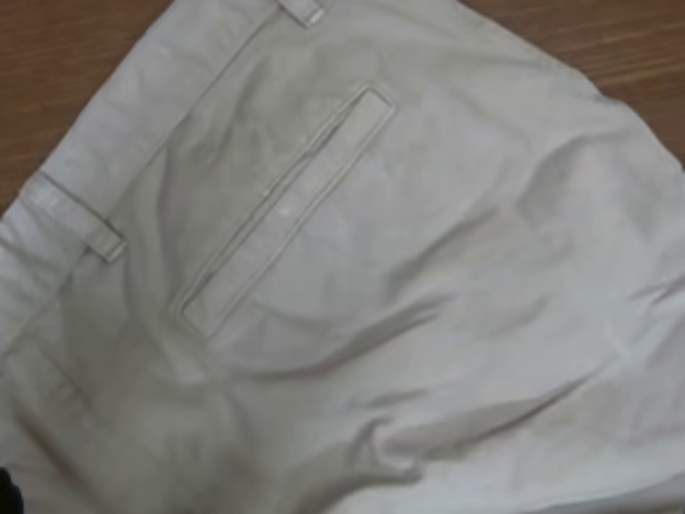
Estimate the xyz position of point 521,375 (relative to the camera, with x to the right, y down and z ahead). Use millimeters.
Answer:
(86, 57, 332)

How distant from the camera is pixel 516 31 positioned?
0.360m

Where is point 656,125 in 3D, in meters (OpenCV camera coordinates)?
(0.167, -0.070, 0.367)

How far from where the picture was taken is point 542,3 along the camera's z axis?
362mm

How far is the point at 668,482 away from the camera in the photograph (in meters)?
0.344

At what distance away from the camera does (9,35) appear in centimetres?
33.0

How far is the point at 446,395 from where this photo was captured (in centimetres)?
32.7

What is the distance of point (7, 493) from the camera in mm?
94

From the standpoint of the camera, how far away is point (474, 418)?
13.01 inches

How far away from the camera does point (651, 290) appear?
33.4 centimetres

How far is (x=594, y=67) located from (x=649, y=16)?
0.144 feet

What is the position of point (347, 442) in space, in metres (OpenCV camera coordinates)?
(0.003, 0.086, 0.323)

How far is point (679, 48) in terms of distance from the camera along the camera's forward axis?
1.217ft
